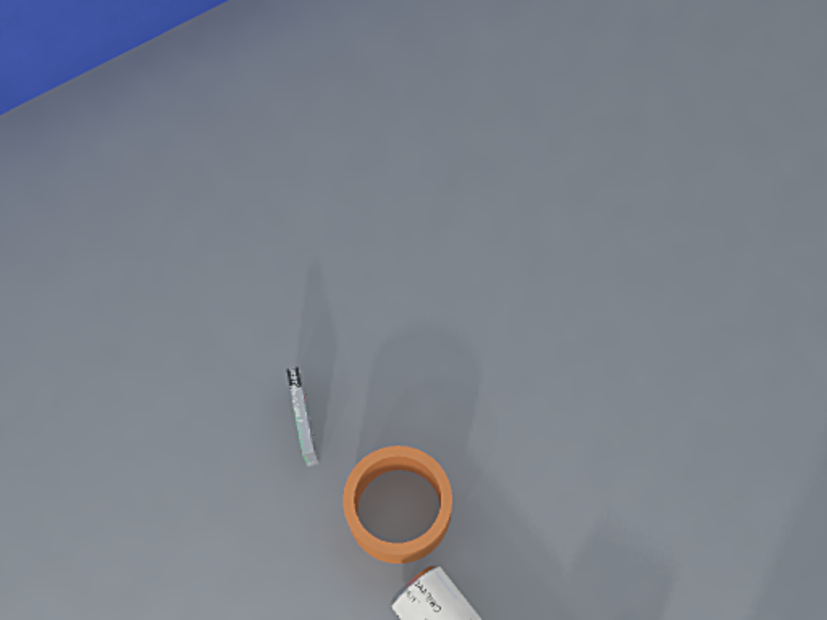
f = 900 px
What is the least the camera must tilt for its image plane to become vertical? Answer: 65°.
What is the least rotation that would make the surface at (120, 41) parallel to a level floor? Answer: 90°.
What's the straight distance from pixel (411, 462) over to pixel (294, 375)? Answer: 13.5 centimeters.
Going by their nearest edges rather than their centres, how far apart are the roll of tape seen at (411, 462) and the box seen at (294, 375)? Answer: 4.0 centimeters.
